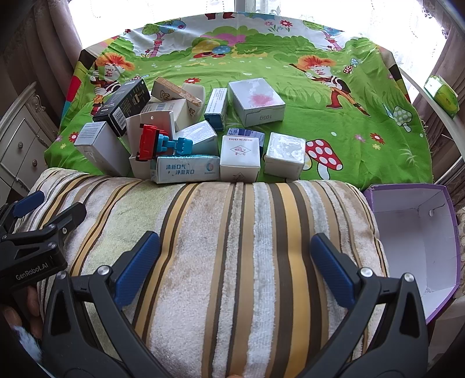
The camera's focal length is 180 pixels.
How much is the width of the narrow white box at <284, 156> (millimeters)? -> Around 42 millimeters, I'd say.
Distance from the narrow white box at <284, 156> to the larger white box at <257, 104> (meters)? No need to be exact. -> I get 0.10 meters.
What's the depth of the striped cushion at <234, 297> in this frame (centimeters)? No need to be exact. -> Maybe 8 centimeters.
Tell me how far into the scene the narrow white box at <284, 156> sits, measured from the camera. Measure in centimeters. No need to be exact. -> Close to 19 centimeters.
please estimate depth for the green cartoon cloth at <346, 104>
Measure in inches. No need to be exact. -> About 12 inches from the camera.
